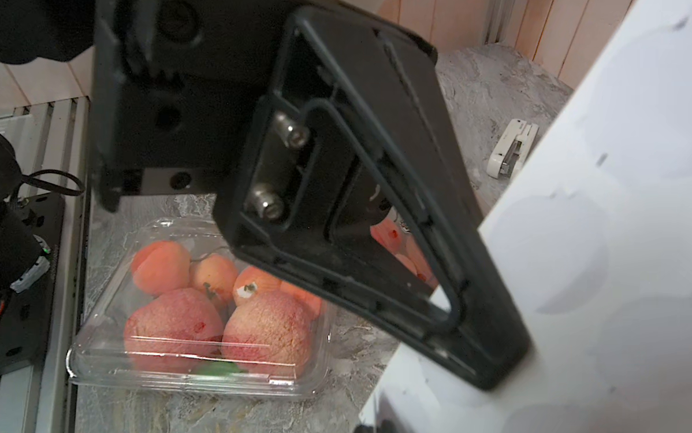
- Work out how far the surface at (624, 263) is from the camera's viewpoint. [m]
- 0.058 m
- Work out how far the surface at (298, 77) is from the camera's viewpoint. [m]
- 0.092 m
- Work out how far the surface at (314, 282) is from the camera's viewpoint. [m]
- 0.100 m
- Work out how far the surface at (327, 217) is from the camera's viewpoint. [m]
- 0.110 m
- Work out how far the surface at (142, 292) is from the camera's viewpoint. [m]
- 0.306 m
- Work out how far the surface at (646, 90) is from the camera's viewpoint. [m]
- 0.053 m
